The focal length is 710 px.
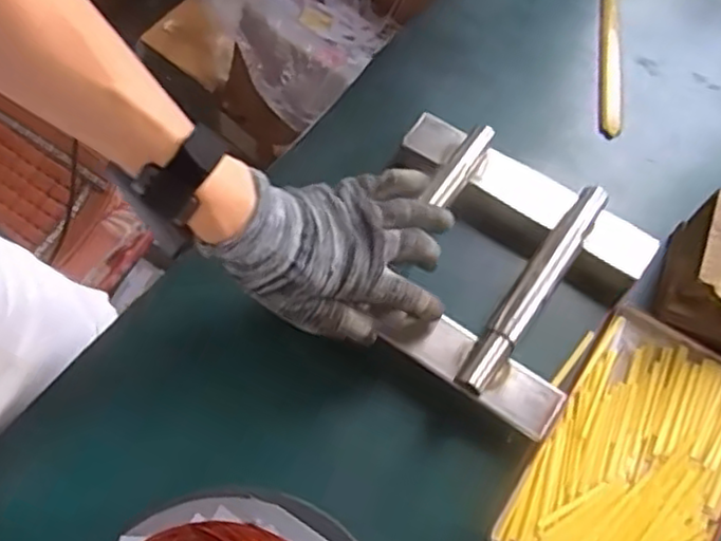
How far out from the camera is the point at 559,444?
0.483 meters

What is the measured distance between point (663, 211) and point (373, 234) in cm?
26.6

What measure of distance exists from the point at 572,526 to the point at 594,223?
0.694 feet

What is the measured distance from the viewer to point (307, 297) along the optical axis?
1.378ft

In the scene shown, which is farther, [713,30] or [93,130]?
[713,30]

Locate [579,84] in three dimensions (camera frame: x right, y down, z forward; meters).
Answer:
(0.179, -0.155, 0.616)

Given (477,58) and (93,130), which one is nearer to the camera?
(93,130)

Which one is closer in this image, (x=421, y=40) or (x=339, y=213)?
(x=339, y=213)

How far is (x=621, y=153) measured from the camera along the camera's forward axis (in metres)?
0.596

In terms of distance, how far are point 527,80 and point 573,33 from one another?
0.071 metres

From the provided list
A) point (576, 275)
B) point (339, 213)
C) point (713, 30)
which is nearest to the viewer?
point (339, 213)

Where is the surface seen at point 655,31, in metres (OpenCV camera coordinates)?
(0.252, -0.207, 0.649)

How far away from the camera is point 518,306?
1.582ft

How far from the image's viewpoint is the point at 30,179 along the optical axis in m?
0.765

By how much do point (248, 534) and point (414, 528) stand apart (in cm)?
17.8

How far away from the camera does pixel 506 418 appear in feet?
1.549

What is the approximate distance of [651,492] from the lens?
47.8cm

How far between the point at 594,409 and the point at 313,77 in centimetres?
64.2

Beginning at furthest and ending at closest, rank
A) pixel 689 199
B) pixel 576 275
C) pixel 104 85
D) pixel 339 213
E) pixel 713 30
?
pixel 713 30 → pixel 689 199 → pixel 576 275 → pixel 339 213 → pixel 104 85

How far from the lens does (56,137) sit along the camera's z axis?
30.46 inches

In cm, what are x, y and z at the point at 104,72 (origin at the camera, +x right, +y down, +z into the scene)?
(-12.8, -9.9, 34.6)

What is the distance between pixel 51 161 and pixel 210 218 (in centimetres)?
47.6

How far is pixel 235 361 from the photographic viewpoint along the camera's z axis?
48.3cm
